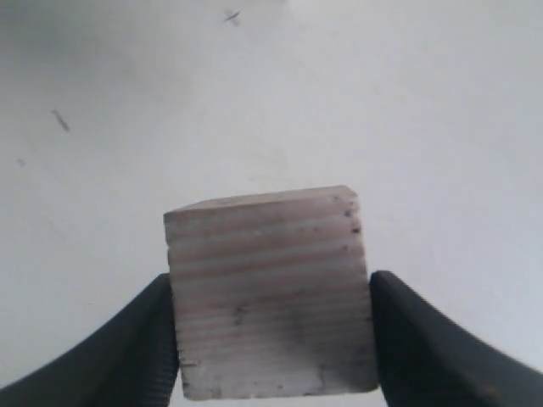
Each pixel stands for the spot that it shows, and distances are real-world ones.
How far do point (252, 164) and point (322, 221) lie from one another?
14.1 cm

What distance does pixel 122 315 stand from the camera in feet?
0.300

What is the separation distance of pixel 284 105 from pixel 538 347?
202mm

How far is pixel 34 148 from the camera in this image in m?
0.237

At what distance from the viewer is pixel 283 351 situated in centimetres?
9.9

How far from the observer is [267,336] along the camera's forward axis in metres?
0.100

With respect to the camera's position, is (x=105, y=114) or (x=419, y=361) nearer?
(x=419, y=361)

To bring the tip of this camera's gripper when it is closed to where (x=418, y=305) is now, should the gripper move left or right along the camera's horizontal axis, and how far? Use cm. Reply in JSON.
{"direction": "right", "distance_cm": 3.2}

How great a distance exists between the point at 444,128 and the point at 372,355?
0.539 ft

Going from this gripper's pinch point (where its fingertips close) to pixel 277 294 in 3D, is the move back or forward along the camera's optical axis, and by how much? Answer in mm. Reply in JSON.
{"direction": "back", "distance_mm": 21}

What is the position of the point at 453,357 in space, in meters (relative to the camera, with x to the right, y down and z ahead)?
(0.032, 0.030, 0.074)

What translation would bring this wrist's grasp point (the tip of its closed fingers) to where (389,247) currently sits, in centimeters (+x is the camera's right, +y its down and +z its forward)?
(6.6, 0.0, 11.9)

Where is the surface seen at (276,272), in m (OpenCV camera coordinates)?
(0.001, 0.020, 0.099)

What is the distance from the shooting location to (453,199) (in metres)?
0.234

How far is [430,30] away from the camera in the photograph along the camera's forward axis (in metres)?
0.221

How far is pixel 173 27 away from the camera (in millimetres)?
225

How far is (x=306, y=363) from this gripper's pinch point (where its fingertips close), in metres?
0.024

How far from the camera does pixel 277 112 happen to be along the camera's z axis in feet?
0.754

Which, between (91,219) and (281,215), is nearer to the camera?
(281,215)

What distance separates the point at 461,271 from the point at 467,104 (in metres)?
0.093

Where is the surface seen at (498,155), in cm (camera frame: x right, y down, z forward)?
(12.4, -1.7, 23.0)

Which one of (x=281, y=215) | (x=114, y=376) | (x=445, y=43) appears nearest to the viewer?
(x=114, y=376)

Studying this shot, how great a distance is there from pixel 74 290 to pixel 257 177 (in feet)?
0.416

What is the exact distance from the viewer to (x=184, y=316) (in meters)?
0.101

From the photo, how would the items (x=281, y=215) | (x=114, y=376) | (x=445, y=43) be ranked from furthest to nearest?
(x=445, y=43) → (x=281, y=215) → (x=114, y=376)

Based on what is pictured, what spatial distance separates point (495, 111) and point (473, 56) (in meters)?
0.032

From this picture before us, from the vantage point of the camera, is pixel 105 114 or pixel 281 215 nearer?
pixel 281 215
